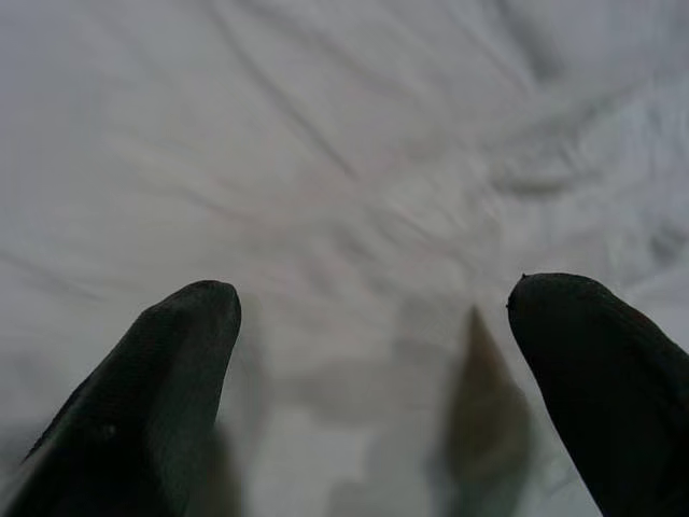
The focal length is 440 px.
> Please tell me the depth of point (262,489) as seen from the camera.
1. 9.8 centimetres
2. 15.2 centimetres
1
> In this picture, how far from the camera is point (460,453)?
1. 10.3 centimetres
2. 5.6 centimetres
1
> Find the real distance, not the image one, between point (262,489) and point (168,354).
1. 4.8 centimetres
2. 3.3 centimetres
1
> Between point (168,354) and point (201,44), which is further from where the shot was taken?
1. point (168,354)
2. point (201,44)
2
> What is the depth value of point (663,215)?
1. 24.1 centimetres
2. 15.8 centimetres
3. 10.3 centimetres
2
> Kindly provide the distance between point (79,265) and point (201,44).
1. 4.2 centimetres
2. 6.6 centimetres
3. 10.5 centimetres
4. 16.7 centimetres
3
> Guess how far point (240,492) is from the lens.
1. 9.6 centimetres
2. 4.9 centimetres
1
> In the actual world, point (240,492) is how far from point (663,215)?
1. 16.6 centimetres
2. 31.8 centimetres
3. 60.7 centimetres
1
